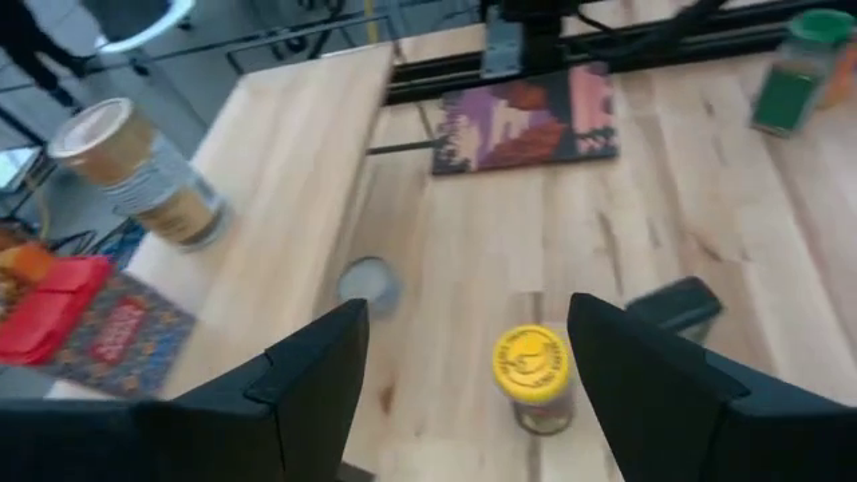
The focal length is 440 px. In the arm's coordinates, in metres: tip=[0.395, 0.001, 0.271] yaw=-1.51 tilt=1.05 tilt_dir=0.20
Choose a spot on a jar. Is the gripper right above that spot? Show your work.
Jar: pixel (533, 383)
Spot straight below the gripper: below the image
Offset right in the image ≈ 0.010 m
Offset up in the image ≈ 0.045 m
Image right, in the arm's axes = (cos(yaw), sin(yaw)) = (cos(-1.51), sin(-1.51)) = (0.061, -0.998)
Image up, in the arm's axes = (-sin(yaw), cos(yaw)) = (0.998, 0.061)
Move = offset right * image right + offset up * image up = 0.010 * (0.061, -0.998) + 0.045 * (0.998, 0.061) = (0.046, -0.007) m
New position = tip + move = (0.395, 0.001) + (0.046, -0.007) = (0.441, -0.006) m
Distance to move = sqrt(0.046^2 + (-0.007)^2) = 0.047 m
Lined up (within 0.02 m)? 0.047 >= 0.02, so no
